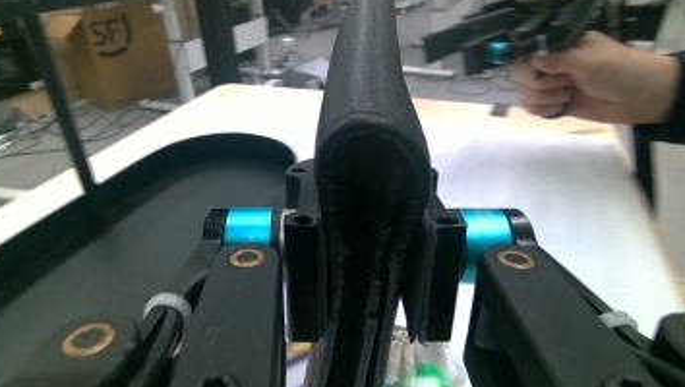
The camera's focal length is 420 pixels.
Give me the depth of point 329,144. around 2.9 inches
In this picture, how far from the camera is point 556,20? around 12.4 inches
Find the distance between point 465,151 and the camera. around 17.5 inches
is point 374,316 further away than 5 inches from cam
(Y/N) N
How much is the distance from point 622,134 to point 374,316? around 19.3 inches
How far would I have to move to get from point 335,260 to point 465,151 in a straight line? around 15.3 inches
what depth is point 622,134 at around 18.4 inches
